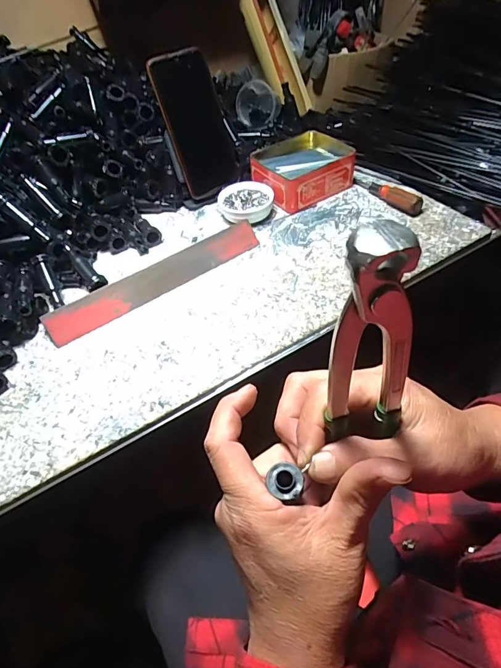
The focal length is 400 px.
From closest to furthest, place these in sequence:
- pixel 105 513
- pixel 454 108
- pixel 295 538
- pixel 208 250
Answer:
1. pixel 295 538
2. pixel 208 250
3. pixel 454 108
4. pixel 105 513

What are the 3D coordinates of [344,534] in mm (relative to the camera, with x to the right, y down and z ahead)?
(44, 94, 191)

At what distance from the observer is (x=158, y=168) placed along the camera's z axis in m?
0.56

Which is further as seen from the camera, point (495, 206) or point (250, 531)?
point (495, 206)

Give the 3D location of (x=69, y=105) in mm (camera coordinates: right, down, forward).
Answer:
(-235, -297, 526)

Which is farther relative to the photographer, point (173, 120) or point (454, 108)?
point (454, 108)

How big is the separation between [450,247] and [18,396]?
0.49 metres

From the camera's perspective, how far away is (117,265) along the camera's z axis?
505mm

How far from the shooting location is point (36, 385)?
0.39 metres

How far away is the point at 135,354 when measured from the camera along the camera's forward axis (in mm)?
404

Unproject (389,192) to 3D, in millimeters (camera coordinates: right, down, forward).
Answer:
(185, -188, 538)

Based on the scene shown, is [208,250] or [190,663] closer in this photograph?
[190,663]

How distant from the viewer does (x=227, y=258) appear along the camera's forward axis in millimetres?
490

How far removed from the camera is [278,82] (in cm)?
69.7

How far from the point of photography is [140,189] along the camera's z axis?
554mm

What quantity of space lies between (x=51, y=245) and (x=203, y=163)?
0.751 feet

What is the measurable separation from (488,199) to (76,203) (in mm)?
523

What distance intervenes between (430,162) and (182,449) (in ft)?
2.28

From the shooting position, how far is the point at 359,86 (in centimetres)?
66.7

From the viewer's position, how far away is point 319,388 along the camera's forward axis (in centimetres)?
21.5

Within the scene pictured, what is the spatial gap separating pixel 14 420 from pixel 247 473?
0.876 feet

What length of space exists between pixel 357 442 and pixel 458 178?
0.48m

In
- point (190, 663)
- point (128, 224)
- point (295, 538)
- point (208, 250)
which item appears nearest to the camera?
point (295, 538)
